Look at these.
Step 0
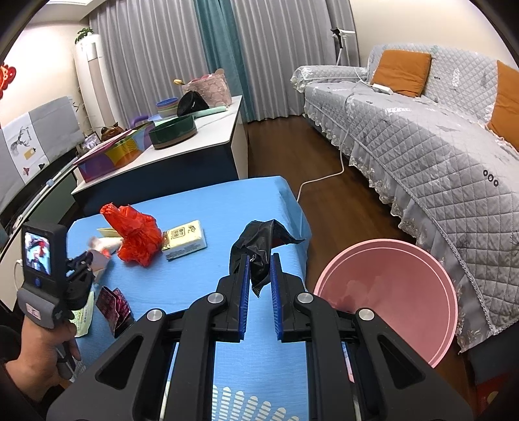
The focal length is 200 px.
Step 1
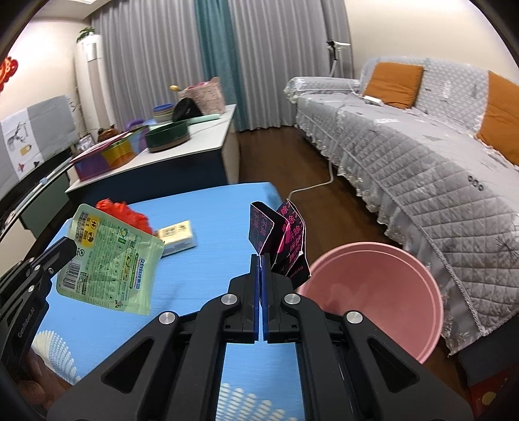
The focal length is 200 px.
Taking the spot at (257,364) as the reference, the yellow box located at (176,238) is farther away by 14.1 cm.
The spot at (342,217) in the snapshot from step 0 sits 74.8 cm from the camera.
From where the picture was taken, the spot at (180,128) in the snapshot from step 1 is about 49.7 cm away.
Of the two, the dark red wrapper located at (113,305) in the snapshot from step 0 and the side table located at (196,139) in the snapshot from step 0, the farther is the side table.
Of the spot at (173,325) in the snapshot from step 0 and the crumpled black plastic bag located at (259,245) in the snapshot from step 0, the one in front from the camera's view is the spot at (173,325) in the snapshot from step 0.
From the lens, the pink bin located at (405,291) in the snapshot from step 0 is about 28.9 cm away.
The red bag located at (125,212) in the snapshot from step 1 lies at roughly 26.4 cm from the camera.
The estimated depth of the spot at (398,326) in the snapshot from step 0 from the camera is 29.1 cm.
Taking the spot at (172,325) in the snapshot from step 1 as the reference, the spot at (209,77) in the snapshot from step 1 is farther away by 166.8 cm.
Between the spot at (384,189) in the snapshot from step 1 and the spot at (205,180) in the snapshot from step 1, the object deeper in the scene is the spot at (384,189) in the snapshot from step 1.
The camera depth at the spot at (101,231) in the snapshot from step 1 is 14.8 cm.
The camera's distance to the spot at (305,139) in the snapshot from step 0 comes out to 147.0 cm.
